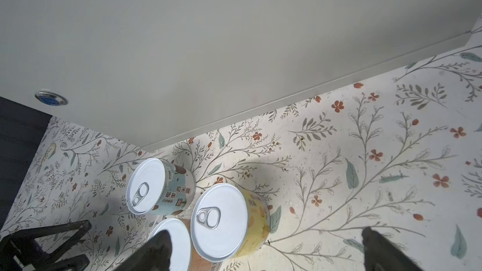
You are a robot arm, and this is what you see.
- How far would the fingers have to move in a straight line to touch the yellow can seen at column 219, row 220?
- Looks like 142 millimetres.
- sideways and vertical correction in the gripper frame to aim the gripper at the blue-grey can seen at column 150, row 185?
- Shift 166 millimetres left and 107 millimetres down.
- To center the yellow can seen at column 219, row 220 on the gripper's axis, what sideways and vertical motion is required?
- Move 52 millimetres left and 95 millimetres down.
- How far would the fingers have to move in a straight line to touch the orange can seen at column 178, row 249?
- Looks like 183 millimetres.
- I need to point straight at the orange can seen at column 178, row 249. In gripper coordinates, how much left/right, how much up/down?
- The gripper should go 101 millimetres left and 128 millimetres down.
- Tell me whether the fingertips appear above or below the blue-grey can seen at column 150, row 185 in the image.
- In the image, the fingertips are below the blue-grey can seen at column 150, row 185.
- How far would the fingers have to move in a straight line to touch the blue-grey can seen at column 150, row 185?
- Looks like 253 millimetres.
